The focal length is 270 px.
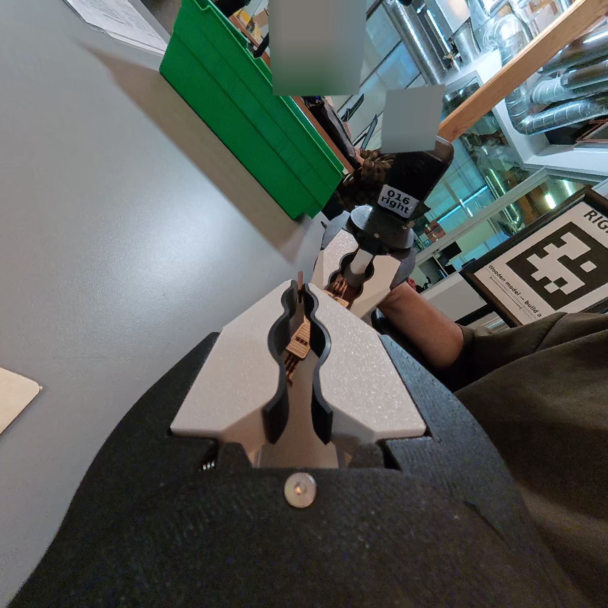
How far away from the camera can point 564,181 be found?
3.099m

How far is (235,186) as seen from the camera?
34.3cm

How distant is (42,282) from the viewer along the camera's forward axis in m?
0.119

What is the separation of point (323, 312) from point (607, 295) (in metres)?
0.774

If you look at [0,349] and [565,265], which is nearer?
[0,349]

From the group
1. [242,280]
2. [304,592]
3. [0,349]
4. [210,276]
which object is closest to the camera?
[304,592]

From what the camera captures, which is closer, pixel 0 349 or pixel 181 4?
pixel 0 349

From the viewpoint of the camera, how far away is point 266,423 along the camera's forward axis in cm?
6.9

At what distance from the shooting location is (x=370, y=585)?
1.53 inches

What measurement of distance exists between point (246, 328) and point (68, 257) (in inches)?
4.26

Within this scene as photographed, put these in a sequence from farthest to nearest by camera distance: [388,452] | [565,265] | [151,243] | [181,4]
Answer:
1. [565,265]
2. [181,4]
3. [151,243]
4. [388,452]

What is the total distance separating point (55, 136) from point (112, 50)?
0.223 meters

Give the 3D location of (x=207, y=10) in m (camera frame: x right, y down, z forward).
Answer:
(-0.114, -0.345, 0.319)

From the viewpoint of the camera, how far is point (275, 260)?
1.019 ft

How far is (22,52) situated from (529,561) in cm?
35.6

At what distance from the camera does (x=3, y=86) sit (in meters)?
0.163

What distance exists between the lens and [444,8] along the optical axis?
3658 millimetres

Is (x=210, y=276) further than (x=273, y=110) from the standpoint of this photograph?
No

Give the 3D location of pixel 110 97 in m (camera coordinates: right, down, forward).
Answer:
(-0.175, -0.186, 0.243)

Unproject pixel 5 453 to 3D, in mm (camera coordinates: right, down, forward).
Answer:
(-95, 47, 83)

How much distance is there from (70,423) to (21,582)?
0.043 metres

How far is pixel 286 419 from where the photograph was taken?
3.45 inches

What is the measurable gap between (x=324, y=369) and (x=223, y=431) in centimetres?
3.3
